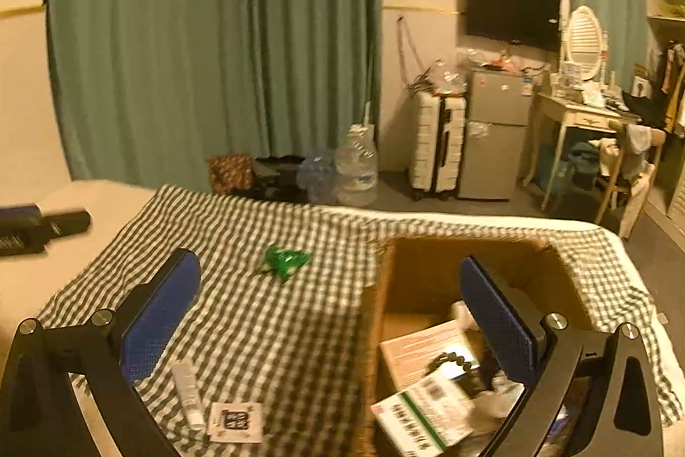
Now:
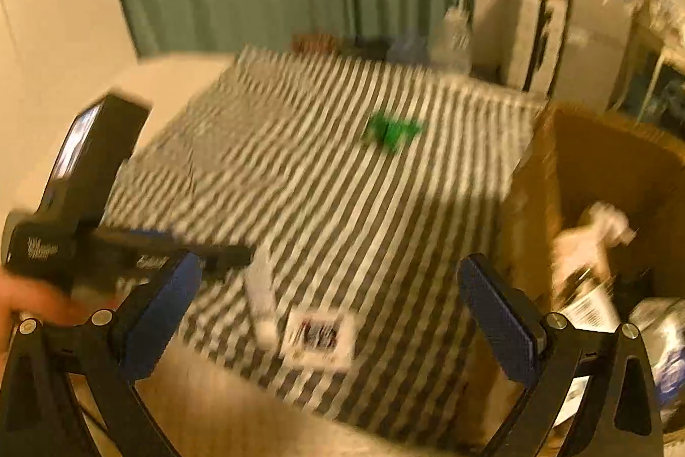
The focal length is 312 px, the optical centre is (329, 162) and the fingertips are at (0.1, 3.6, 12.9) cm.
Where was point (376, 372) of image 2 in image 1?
[283, 444]
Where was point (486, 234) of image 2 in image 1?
[360, 338]
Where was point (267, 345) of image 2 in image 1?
[198, 428]
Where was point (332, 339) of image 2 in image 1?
[245, 423]
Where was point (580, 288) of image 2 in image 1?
[434, 370]
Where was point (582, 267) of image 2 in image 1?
[442, 352]
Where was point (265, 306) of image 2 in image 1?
[192, 400]
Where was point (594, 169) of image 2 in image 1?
[432, 279]
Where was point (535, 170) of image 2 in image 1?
[376, 289]
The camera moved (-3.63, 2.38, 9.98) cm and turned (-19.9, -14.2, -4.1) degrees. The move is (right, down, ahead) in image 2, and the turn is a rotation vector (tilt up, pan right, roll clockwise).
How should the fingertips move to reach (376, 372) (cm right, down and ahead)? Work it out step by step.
In image 1: (283, 444)
Lens distortion: too large to triangulate
Depth: about 20.6 cm
Right of the camera: about 3.7 cm
Down from the camera: about 16.8 cm
Offset = (right, down, depth) - fingertips = (3.7, 16.8, 20.6) - (0.1, 3.6, 12.9) = (3.6, 13.2, 7.7) cm
Between the fingers? no
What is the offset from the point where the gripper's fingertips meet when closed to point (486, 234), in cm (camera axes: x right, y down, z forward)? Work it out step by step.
In image 1: (360, 338)
Lens distortion: too large to triangulate
Depth: about 28.3 cm
Right of the camera: about 16.0 cm
Down from the camera: about 7.3 cm
Offset = (right, down, depth) - fingertips = (16.0, 7.3, 28.3) - (0.1, 3.6, 12.9) = (15.9, 3.7, 15.4) cm
Between the fingers? no
